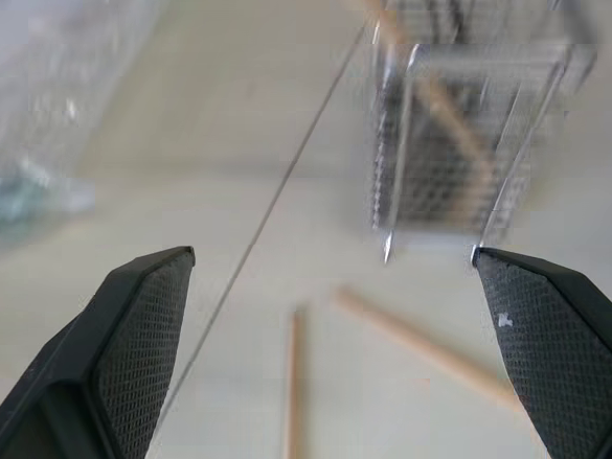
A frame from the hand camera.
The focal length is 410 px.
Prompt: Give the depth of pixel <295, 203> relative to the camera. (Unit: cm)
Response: 31 centimetres from the camera.

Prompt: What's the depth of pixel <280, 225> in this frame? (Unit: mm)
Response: That's 299 millimetres.

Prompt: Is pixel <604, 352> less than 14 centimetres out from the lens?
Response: Yes.

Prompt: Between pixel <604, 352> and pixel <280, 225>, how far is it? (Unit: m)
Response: That's roughly 0.25 metres.

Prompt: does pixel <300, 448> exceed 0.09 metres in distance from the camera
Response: Yes.

